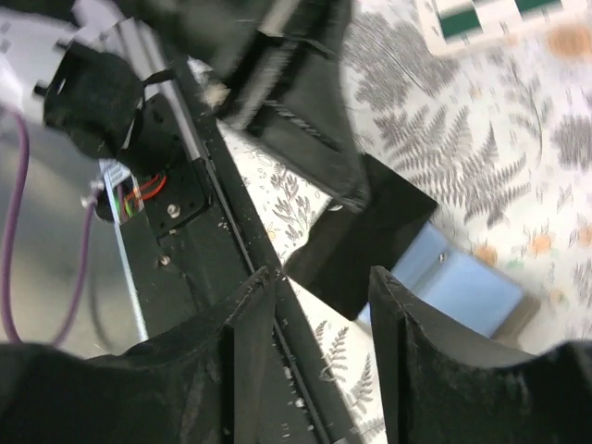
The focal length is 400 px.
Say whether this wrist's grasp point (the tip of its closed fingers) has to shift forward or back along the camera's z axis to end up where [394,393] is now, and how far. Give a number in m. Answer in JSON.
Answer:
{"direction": "back", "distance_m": 0.049}

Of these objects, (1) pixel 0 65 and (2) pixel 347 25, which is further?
(1) pixel 0 65

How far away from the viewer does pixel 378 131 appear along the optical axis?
1.280 feet

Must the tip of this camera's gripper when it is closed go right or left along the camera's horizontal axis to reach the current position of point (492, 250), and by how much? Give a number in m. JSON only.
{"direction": "right", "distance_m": 0.148}

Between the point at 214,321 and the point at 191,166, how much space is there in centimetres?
38.6

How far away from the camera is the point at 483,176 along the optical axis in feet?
1.10

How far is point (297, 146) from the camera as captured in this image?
0.711 ft

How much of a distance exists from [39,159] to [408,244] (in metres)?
0.57

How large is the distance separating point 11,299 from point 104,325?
0.16m

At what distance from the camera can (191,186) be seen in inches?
17.57

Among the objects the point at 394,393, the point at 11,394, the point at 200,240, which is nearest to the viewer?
the point at 11,394

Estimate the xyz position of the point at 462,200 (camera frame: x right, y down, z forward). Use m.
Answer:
(0.143, -0.019, 0.333)

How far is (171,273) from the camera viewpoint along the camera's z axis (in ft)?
1.37

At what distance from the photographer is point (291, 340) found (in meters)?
0.35

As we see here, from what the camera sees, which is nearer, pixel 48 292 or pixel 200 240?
pixel 200 240

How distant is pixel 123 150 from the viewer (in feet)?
1.36

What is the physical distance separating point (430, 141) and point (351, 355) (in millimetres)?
205

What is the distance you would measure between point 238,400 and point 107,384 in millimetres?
54

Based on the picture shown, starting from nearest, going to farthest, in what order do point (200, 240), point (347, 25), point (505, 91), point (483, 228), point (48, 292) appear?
point (347, 25) < point (483, 228) < point (505, 91) < point (200, 240) < point (48, 292)

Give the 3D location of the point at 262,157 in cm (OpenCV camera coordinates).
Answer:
(-3.5, -6.9, 43.4)

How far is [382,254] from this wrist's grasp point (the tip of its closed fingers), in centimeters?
8.3

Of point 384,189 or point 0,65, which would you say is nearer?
point 384,189

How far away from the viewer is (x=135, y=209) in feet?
1.55

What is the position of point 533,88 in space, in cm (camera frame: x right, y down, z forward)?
(21.4, -12.0, 34.5)

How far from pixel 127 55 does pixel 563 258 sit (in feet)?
2.02

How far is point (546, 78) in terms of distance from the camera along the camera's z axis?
34.4 centimetres

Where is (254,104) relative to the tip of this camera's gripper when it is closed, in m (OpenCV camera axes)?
(-0.030, -0.079, 0.056)
